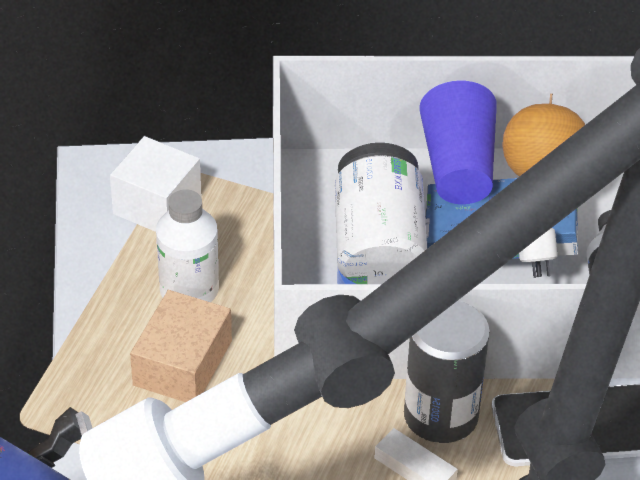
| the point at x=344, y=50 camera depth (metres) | 3.08 |
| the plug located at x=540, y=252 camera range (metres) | 1.72 |
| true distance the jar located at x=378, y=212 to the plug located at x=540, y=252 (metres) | 0.15 |
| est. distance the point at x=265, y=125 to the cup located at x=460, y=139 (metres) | 1.20 |
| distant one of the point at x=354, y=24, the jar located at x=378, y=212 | point at x=354, y=24 |
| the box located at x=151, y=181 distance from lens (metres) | 1.82 |
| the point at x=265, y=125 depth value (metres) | 2.95 |
